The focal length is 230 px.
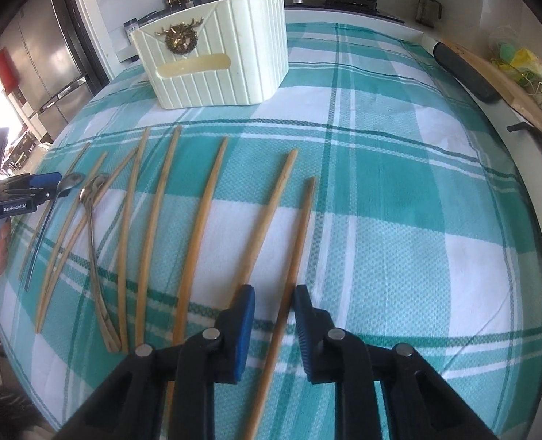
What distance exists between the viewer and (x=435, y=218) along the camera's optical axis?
0.442 ft

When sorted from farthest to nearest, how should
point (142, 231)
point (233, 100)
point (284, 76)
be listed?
1. point (284, 76)
2. point (233, 100)
3. point (142, 231)

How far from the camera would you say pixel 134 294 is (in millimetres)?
130

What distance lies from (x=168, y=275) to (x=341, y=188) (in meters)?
0.135

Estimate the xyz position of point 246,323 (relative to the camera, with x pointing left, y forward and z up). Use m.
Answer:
(0.010, 0.087, -0.043)

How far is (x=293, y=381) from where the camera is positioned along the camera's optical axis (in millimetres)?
97

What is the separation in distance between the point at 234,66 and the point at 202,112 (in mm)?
70

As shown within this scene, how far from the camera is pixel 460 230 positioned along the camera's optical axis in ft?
0.417

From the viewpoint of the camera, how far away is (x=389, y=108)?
203 millimetres

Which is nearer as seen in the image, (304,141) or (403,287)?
(403,287)

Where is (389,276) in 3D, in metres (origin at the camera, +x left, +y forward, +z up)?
(-0.072, 0.120, -0.034)

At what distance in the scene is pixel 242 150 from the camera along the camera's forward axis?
0.610ft

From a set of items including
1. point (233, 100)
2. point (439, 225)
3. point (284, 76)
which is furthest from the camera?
point (284, 76)

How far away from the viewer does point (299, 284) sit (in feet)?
0.411

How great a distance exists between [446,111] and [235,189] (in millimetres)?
291

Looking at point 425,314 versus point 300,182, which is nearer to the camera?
point 425,314

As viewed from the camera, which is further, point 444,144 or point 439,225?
point 444,144

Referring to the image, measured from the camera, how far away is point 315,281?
12.5 cm

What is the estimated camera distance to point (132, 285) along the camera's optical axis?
133 mm

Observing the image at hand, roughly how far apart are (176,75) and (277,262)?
0.231 meters

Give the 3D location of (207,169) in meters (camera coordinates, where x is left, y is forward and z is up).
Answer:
(0.053, 0.179, 0.043)

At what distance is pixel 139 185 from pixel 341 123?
0.648ft

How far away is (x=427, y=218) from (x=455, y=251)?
3.4 cm
